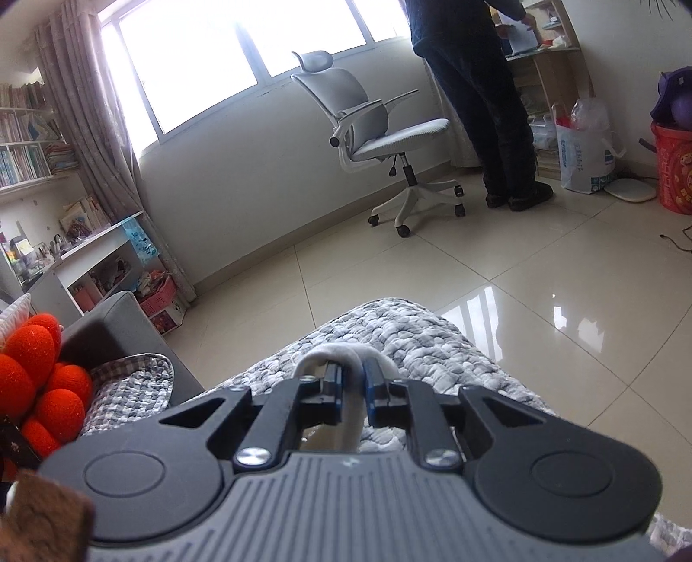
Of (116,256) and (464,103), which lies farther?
(116,256)

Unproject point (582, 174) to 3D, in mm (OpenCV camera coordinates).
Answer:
(1110, -530, 1155)

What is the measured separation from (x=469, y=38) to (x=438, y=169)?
121.0 centimetres

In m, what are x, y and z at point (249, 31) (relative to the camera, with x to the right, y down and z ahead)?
(-0.657, -1.705, 1.566)

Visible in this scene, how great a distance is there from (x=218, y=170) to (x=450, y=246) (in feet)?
4.917

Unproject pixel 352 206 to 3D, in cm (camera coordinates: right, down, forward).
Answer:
(3.3, -54.7, 214.8)

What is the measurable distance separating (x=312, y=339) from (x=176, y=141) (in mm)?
1969

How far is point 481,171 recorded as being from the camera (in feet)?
6.412

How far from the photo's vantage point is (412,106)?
6.259 feet

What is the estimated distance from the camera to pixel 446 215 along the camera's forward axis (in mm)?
1584

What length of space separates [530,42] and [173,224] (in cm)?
255.3

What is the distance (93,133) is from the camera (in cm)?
136.4

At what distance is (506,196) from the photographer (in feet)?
4.644

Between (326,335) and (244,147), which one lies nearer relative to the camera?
(326,335)

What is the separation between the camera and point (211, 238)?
2008 millimetres

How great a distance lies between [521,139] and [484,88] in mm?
277

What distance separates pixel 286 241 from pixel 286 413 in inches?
83.68

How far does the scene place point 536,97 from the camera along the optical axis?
1.441 meters

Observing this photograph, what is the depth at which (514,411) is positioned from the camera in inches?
2.75

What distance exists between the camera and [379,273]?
1.372 m

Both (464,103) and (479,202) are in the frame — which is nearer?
(464,103)

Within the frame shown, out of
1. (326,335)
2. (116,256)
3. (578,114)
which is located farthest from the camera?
(116,256)

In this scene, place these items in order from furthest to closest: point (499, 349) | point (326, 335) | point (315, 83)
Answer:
point (315, 83) > point (499, 349) > point (326, 335)
